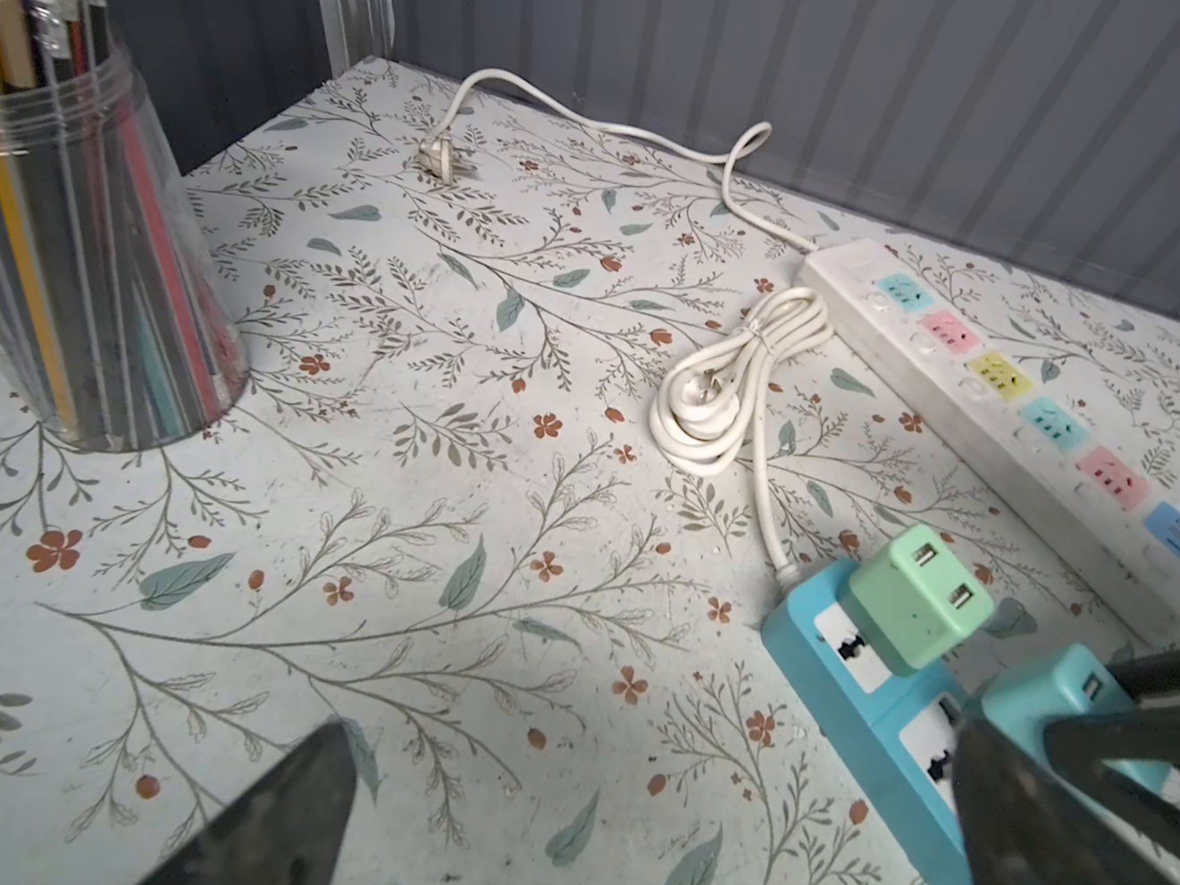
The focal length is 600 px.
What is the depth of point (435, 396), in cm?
32.9
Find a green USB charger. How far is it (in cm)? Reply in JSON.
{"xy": [915, 604], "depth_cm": 22.9}
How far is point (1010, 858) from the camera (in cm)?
7.9
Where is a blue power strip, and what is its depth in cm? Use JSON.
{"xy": [885, 715], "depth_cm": 23.9}
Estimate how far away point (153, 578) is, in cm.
24.3
